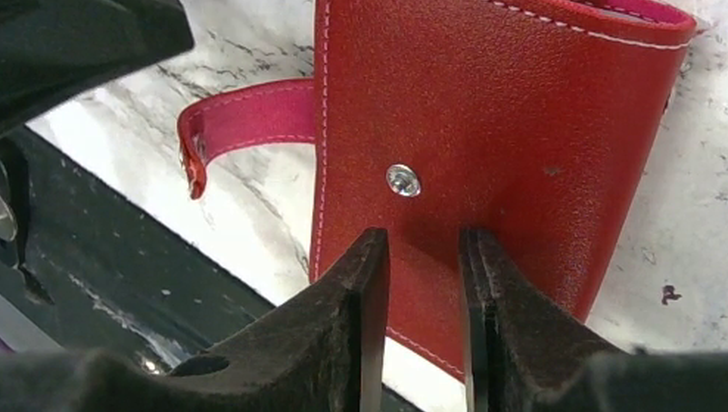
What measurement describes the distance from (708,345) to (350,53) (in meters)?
0.106

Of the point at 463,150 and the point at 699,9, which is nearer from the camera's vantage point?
the point at 699,9

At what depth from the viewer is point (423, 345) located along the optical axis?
0.173 meters

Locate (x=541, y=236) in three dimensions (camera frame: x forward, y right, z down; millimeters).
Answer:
(135, 38, 7)

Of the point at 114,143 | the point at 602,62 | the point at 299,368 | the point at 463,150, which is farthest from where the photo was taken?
the point at 114,143

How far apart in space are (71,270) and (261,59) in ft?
0.581

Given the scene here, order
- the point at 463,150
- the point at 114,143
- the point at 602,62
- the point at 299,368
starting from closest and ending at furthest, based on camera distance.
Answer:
the point at 299,368 → the point at 602,62 → the point at 463,150 → the point at 114,143

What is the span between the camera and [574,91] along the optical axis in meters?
0.113

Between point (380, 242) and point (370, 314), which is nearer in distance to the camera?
point (370, 314)

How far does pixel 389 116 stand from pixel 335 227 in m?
0.041

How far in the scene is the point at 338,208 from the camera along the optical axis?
0.166 metres

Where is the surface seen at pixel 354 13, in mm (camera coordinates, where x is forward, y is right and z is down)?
(131, -2, -40)

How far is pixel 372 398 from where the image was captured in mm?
119

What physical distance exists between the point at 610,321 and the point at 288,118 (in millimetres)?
98

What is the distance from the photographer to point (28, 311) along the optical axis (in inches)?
14.15

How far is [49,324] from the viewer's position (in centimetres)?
35.3

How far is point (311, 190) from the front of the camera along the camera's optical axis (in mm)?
198

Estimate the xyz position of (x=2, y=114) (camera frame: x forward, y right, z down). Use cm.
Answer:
(15.2, -7.9, -2.1)

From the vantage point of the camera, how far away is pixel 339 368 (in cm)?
8.6

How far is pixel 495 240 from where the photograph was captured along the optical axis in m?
0.135

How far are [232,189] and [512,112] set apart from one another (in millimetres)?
122

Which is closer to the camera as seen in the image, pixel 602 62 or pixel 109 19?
pixel 602 62

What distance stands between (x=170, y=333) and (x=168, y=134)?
3.97 inches
